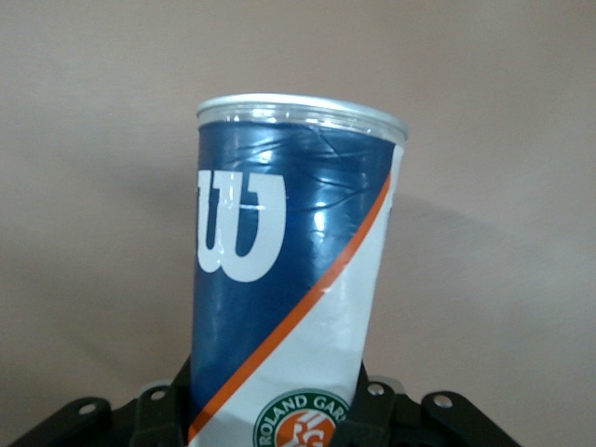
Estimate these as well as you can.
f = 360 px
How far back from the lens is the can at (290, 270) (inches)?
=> About 3.5in
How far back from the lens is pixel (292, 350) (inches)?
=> About 3.6in
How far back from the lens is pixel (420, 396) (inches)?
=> About 9.6in
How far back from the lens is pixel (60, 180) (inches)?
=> About 10.4in
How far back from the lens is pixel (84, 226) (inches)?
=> About 10.4in
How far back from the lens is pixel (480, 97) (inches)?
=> About 9.1in
